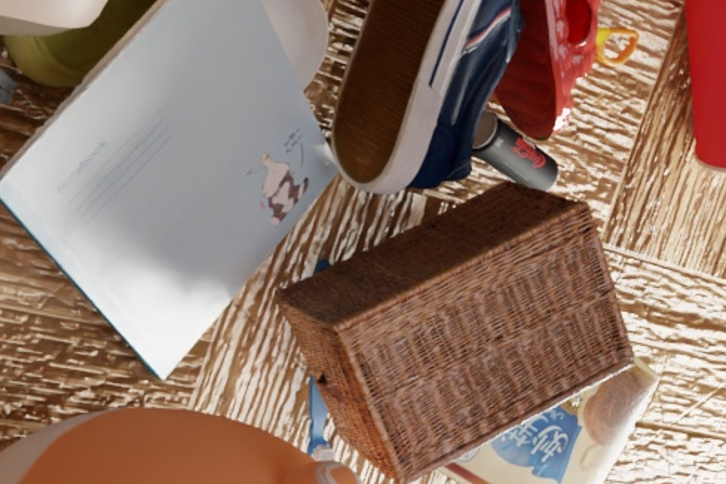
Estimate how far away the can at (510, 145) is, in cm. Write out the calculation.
Edges: (475, 127), (555, 184)
Physical size ≈ 6.9 cm
Apparent size = √((555 - 475)² + (184 - 127)²) = 98 px
Focal length ≈ 1360 px
Depth = focal length × physical size / apparent size = 1360 × 6.9 / 98 = 95.8 cm
